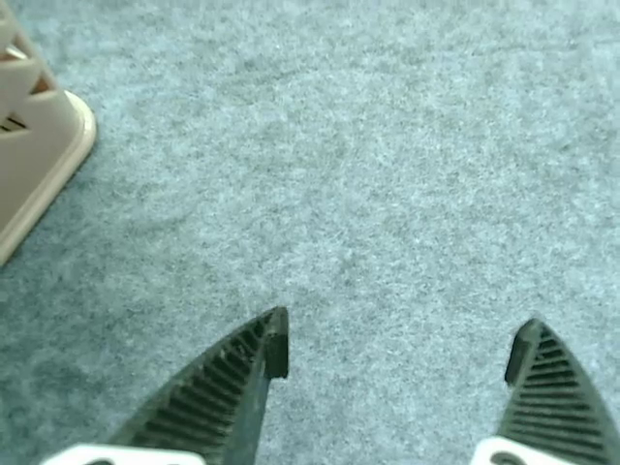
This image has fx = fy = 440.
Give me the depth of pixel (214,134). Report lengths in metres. Around 0.182 metres.
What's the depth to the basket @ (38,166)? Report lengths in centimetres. Around 15.6 centimetres.
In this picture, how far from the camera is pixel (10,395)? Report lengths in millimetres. Around 146 millimetres.
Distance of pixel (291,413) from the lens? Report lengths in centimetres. Around 15.3 centimetres.
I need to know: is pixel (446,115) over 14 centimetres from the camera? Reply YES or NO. YES.
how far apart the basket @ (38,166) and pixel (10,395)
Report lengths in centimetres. Around 7.9 centimetres.
